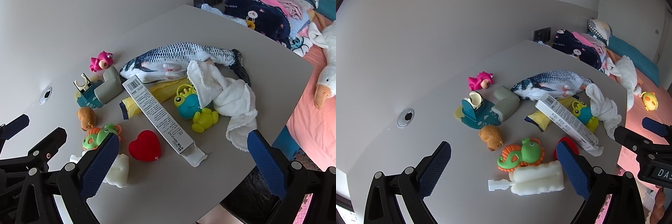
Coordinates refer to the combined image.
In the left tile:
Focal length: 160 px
* **the long carton at (157, 114) width:** 2.8 cm
* **the fish-shaped cushion at (172, 56) or the towel at (230, 96) nearer camera:** the towel
* **d(the fish-shaped cushion at (172, 56), the heart at (144, 145)):** 15.8 cm
